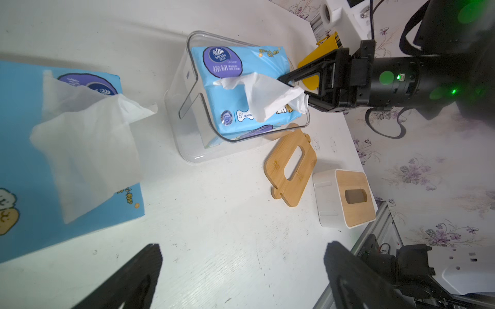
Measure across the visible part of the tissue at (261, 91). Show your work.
Actual span ≈ 4.7 cm
Edge pixels: (253, 116), (267, 76)
Apparent span = √((267 - 253)² + (116 - 76)²) = 42 px
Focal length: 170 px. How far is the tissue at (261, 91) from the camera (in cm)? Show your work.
Depth = focal length × actual span / apparent span = 170 × 4.7 / 42 = 19.0 cm
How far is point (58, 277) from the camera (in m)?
0.155
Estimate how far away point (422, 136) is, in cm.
58.9
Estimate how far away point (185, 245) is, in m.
0.223
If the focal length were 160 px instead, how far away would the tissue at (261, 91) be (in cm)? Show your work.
Depth = focal length × actual span / apparent span = 160 × 4.7 / 42 = 17.9 cm
